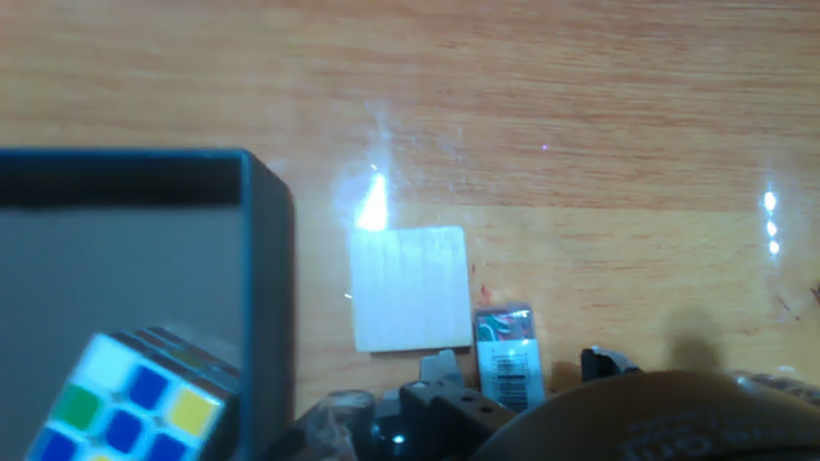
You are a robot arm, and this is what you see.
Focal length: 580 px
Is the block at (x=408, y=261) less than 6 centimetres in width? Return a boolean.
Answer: true
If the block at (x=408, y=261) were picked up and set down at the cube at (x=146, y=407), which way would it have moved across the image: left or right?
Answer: left
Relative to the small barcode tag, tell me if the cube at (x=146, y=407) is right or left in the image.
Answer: left
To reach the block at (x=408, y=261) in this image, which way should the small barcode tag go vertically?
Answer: up
